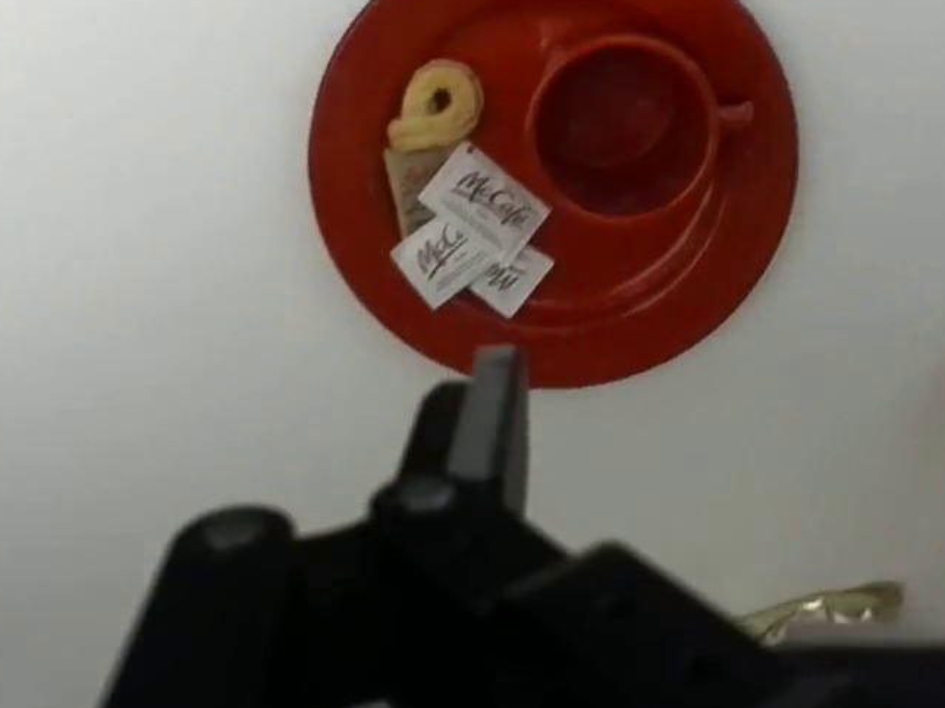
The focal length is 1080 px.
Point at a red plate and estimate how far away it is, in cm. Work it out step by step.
Position in the image: (732, 258)
Edges: (312, 105), (793, 201)
Apparent span = sqrt((793 - 312)**2 + (201 - 105)**2) = 490 px
Real span ~ 26.0 cm
Distance from the camera = focal length * real span / apparent span = 1080 * 26.0 / 490 = 57.3 cm
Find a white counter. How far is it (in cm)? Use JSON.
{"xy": [87, 185], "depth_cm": 57.2}
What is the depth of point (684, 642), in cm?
8.7
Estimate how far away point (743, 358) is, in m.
0.647
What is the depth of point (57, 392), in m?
0.615
